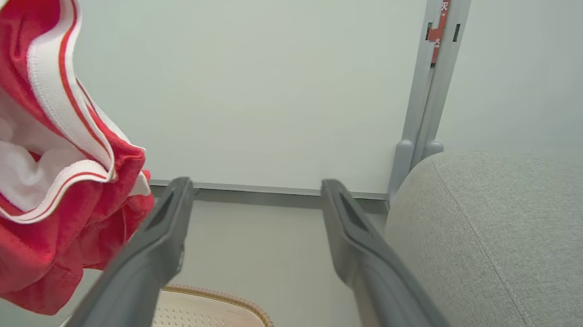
**Of the two, the spot at pixel (157, 36) and the spot at pixel (404, 242), which is closest to the camera?**
the spot at pixel (404, 242)

**Estimate the camera's range to the spot at pixel (521, 324). (Unit: centimetres)**
29.0 cm

**Estimate how far from the lens the spot at pixel (573, 118) is. (Unit: centimetres)**
77.2 cm

**Which of the two, the spot at pixel (270, 128) or the spot at pixel (214, 200), is further from the camera?**
the spot at pixel (214, 200)

**What's the spatial distance between the spot at pixel (521, 324) and the spot at pixel (157, 36) (centimetres)?**
80.0 cm

**Please tell me the depth of the spot at pixel (393, 180) as seen from the camera. (Unit: centimetres)**
86.4 cm

**Taking depth into account, what's the distance between the spot at pixel (404, 242) and the spot at pixel (214, 200) (centimetres)?**
61.3 cm

**What's the as-the-crow-flies distance from the spot at pixel (573, 118) to the spot at pixel (270, 128) (centimetres)?**
67.0 cm

